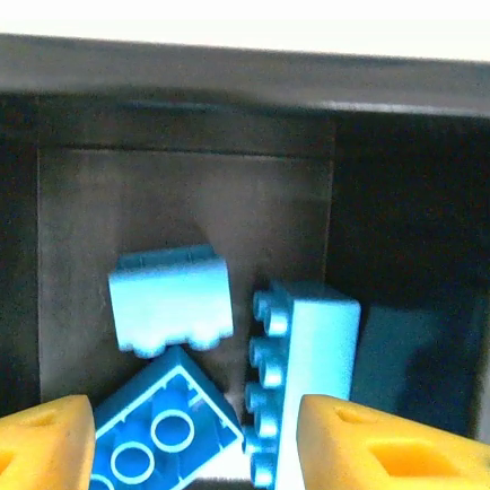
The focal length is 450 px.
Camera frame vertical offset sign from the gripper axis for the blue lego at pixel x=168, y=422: down
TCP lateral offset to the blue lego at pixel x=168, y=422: left by 8 mm
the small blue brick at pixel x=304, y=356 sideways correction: right by 31 mm
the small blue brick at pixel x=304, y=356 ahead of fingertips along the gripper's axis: 32 mm
